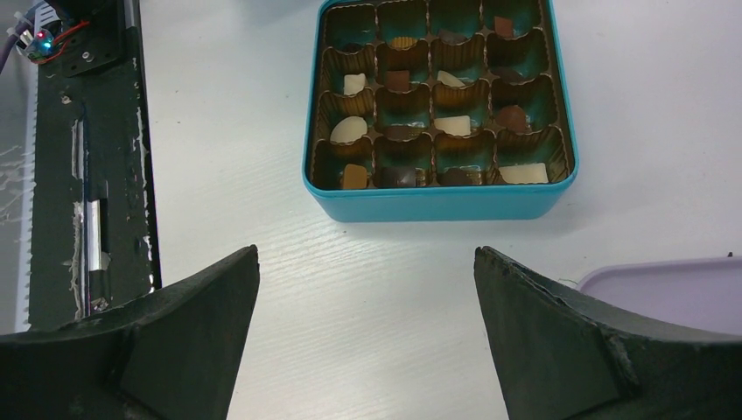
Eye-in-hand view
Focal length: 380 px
how far is the hand from the teal box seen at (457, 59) at the finger tips
(Unit: mm) Format: JSON
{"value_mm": 227}
